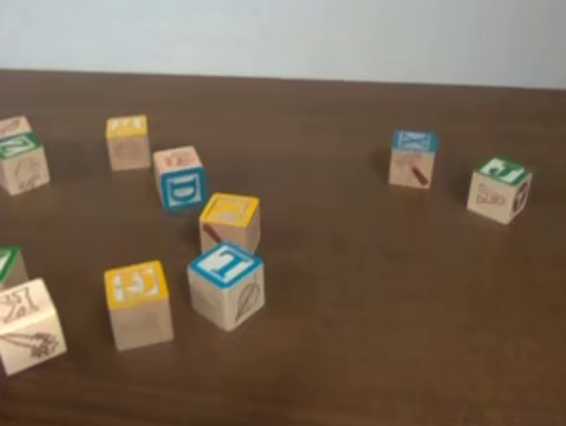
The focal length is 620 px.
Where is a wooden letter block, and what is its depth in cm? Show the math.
Position in the image: (25, 328)
Edges: (12, 289), (37, 361)
Size in pixels = √((37 - 12)² + (361 - 289)²) = 76 px
Physical size ≈ 3.9 cm
Distance = focal length × physical size / size in pixels = 620 × 3.9 / 76 = 31.8 cm
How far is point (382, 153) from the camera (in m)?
0.510
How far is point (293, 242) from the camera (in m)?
0.407
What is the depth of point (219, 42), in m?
0.640
